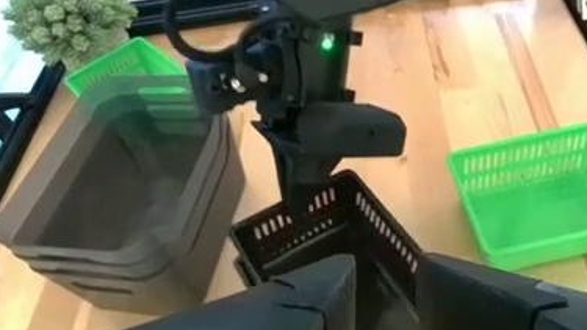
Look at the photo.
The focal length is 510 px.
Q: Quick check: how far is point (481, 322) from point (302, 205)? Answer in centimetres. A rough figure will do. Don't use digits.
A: thirty-four centimetres
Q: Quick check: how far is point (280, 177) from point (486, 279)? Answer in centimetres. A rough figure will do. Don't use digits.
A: thirty-four centimetres
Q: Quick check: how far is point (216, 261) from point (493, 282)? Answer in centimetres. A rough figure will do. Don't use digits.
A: forty-five centimetres
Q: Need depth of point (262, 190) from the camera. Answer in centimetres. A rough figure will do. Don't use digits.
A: fifty-seven centimetres
